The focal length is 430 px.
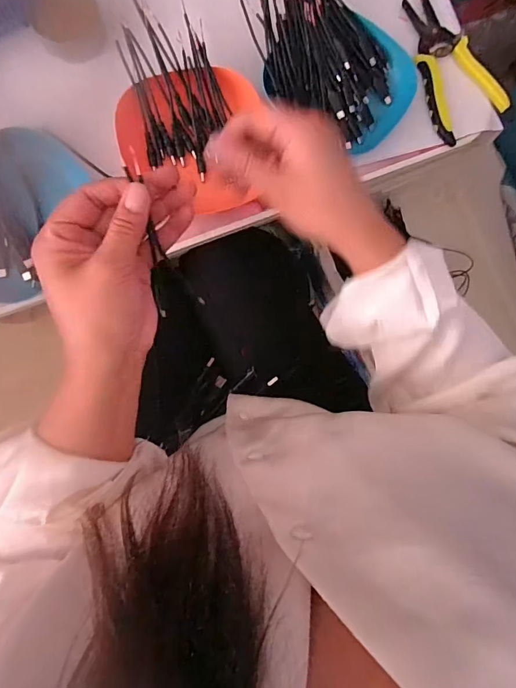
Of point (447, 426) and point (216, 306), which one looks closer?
point (447, 426)

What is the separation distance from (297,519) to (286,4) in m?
0.44

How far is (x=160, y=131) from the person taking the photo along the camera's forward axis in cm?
39.6

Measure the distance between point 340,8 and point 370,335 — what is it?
330mm

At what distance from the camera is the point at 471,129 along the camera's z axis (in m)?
0.43

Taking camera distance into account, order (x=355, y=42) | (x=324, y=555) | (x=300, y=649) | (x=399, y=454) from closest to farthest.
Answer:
(x=300, y=649) → (x=324, y=555) → (x=399, y=454) → (x=355, y=42)

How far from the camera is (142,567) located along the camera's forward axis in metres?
0.24

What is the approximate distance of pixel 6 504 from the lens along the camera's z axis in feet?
0.93

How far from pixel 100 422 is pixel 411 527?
0.643ft

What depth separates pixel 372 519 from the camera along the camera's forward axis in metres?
0.24

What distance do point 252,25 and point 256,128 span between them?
0.19 meters

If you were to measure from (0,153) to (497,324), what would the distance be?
104.3 centimetres

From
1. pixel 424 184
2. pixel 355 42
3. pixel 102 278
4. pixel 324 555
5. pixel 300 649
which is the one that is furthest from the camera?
pixel 424 184

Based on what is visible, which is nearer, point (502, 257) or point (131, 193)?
point (131, 193)

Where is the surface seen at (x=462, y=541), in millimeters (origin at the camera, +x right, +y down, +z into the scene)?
(99, 95, 213)

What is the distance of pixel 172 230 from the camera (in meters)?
0.30

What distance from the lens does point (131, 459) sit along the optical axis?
345 mm

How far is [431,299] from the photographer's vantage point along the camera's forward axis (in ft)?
1.00

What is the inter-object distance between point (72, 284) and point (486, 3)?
2.771 ft

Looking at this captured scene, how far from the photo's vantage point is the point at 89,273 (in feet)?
0.83

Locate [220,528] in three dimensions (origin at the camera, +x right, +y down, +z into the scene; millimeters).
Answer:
(-20, 102, 253)

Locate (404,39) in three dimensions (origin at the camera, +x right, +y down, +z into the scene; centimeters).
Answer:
(15.9, -33.1, 42.6)
